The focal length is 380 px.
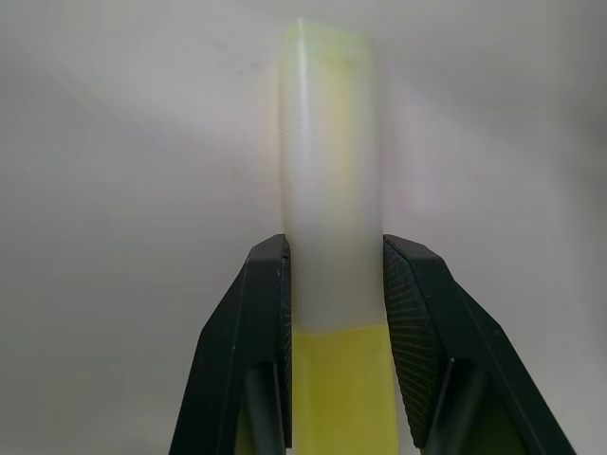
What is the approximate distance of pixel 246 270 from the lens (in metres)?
0.073

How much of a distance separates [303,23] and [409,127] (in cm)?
4.0

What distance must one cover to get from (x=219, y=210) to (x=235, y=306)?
0.120ft

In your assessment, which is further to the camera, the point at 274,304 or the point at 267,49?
the point at 267,49

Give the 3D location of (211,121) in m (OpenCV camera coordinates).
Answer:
(-0.023, -0.028, 0.099)

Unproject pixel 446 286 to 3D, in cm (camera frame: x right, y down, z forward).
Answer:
(2.7, 1.1, 6.9)

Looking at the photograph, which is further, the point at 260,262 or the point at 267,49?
the point at 267,49

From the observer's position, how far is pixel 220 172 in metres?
0.098

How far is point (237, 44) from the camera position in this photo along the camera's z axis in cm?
10.1

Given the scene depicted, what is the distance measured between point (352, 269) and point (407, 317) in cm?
1.9

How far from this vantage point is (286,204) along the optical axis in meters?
0.091

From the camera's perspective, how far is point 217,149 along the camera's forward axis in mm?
99

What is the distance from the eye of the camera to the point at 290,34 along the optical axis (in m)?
0.096

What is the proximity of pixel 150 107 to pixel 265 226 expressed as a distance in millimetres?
43

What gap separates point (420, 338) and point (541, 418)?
0.066ft

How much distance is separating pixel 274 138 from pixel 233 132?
0.011m

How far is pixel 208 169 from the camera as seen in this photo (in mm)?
98

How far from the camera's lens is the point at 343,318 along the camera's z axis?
88 millimetres

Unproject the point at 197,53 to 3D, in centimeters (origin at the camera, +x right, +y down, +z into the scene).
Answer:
(-2.7, -4.7, 10.0)

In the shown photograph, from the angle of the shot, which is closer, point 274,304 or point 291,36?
point 274,304

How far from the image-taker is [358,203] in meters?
0.090
